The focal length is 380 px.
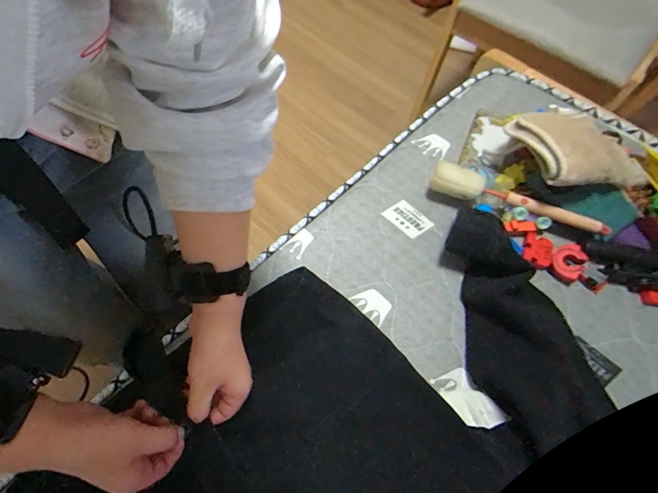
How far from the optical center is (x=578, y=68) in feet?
3.21

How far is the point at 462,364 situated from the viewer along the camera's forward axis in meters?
0.53

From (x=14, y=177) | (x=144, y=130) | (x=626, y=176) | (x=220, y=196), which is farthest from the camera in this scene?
(x=626, y=176)

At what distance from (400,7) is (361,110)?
2.194 feet

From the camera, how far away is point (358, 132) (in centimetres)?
134.0

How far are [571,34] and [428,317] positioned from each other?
90.1 centimetres

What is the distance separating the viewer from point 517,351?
1.730 ft

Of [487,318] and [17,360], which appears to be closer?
[17,360]

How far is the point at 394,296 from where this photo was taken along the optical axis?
576mm

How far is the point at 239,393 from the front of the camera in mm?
358

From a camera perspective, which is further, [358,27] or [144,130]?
[358,27]

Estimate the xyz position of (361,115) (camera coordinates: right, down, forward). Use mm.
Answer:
(112, -467, 1375)

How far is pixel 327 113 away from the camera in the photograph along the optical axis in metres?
1.38

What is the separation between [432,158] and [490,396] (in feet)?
1.32

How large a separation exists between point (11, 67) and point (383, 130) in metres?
1.26

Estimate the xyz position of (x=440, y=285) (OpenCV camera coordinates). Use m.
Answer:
(0.164, 0.058, 0.588)

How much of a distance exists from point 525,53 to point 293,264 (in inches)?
35.18

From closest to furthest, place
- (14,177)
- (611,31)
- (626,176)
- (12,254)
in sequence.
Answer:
1. (14,177)
2. (12,254)
3. (626,176)
4. (611,31)

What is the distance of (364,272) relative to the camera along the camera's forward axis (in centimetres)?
58.8

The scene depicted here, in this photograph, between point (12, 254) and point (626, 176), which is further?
point (626, 176)

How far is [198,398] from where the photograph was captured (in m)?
0.34

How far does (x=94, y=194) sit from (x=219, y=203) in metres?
0.22

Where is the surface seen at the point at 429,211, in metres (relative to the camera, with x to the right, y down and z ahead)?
(0.162, -0.057, 0.642)
